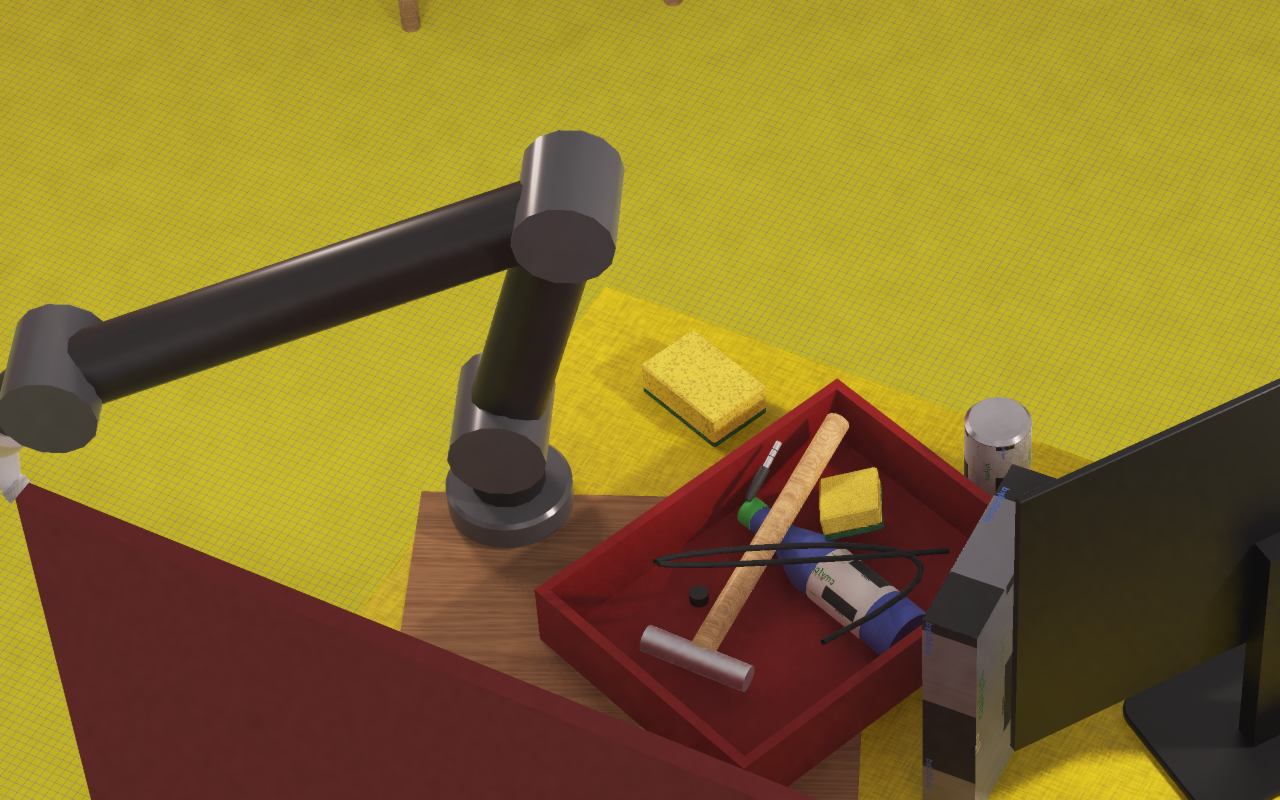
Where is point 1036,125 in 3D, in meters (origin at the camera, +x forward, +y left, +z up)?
(5.658, -0.551, 0.382)

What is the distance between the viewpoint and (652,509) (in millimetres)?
3986

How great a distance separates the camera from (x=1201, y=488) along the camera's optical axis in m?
3.551

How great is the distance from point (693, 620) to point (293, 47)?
81.80 inches

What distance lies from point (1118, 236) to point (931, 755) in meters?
1.867

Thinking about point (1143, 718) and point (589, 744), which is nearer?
point (589, 744)

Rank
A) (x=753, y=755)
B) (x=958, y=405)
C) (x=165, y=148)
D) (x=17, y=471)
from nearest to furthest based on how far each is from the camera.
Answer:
(x=753, y=755) → (x=17, y=471) → (x=958, y=405) → (x=165, y=148)

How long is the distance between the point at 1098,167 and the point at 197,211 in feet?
4.084

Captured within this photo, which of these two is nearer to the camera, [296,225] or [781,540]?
[781,540]

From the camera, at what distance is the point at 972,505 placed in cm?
399.0

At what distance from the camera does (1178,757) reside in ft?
12.559

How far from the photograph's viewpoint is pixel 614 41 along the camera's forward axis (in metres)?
5.822

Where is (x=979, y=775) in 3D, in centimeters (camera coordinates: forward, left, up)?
(376.3, -31.4, -34.7)

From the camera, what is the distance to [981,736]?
3.725 meters

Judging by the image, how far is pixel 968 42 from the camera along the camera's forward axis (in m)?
5.780

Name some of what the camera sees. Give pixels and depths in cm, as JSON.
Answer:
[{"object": "sponge", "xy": [851, 504], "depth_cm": 396.4}]

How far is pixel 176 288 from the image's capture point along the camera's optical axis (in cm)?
553.1

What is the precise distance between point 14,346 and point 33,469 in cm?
145.3
